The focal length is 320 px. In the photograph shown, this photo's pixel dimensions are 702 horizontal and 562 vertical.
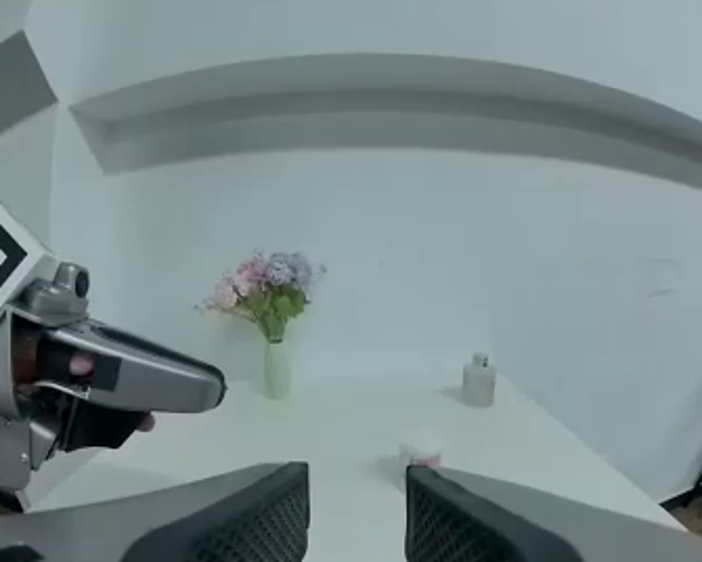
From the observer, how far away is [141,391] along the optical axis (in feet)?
0.481

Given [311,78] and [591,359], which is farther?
[591,359]

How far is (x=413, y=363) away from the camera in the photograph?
2.559ft

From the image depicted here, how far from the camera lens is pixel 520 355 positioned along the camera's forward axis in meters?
0.779

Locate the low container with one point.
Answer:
(422, 460)

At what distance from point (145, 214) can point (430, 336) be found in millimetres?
819

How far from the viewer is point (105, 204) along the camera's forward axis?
2.525ft

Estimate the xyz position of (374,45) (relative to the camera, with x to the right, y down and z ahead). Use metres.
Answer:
(0.045, -0.496, 0.594)

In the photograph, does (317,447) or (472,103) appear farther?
(472,103)

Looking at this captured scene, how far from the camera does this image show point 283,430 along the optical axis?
520mm

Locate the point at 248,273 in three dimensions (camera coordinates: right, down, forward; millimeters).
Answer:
(-195, -16, 591)

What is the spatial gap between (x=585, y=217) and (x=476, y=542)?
970 mm

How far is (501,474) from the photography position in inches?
14.56

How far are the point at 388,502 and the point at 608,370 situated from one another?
0.863 meters

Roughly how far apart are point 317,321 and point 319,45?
624 mm

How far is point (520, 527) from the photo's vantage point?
0.056 m

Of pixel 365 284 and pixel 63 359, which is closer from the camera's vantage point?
pixel 63 359

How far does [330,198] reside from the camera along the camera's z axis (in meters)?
0.767
